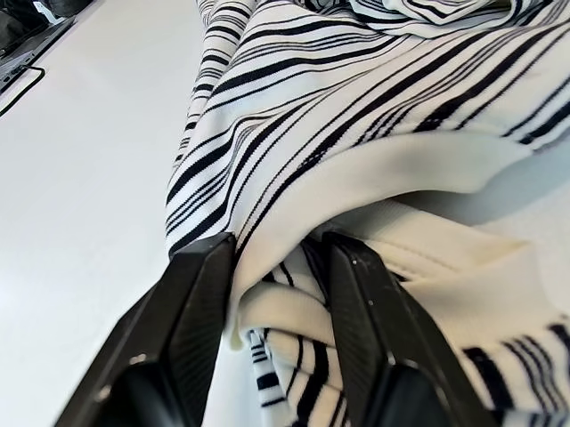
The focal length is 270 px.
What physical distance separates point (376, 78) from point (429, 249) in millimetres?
66

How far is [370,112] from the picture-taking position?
8.8 cm

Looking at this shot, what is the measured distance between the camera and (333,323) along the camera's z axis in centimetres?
8.1

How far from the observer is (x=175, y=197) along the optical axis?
0.384 ft

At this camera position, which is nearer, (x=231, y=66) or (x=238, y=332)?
(x=238, y=332)

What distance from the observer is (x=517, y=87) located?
0.258 feet

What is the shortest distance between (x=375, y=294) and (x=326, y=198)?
3.2cm

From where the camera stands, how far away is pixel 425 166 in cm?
8.2

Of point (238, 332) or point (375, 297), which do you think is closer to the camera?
point (375, 297)

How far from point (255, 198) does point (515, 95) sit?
8.4 centimetres

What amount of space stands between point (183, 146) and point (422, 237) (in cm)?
11.0

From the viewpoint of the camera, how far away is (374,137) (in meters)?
0.081

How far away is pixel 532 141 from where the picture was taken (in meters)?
0.082

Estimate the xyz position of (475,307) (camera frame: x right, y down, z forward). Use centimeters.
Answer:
(5.2, 2.2, 7.5)

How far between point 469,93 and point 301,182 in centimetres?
5.8

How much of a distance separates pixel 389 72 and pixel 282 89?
0.043 metres

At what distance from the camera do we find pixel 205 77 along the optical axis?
14.7 centimetres

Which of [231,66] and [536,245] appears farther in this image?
[231,66]

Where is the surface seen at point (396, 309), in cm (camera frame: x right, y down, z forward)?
(2.5, 1.9, 6.2)

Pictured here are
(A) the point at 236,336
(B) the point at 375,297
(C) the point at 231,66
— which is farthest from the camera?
(C) the point at 231,66

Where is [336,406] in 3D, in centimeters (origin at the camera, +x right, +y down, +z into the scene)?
(1.3, 4.8, 7.3)

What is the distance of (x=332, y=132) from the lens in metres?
0.088

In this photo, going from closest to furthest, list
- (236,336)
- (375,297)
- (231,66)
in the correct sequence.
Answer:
(375,297) → (236,336) → (231,66)
